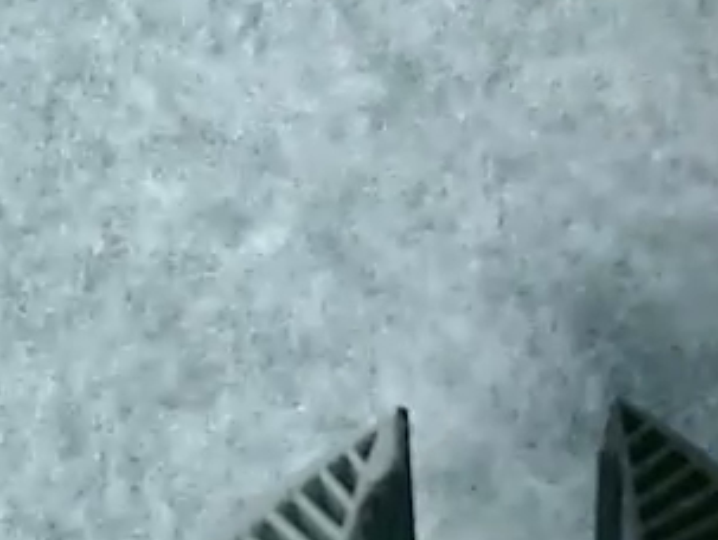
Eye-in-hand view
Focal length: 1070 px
* **closer one (point <292, 176>, point <548, 436>):** point <548, 436>
* **nearer to lens (point <498, 159> / point <150, 164>):** point <498, 159>
* **viewer distance to point <60, 103>:** 19.8 centimetres
* **point <479, 510> depth estimate:** 14.9 centimetres
* **depth reading for point <380, 5>:** 17.0 centimetres
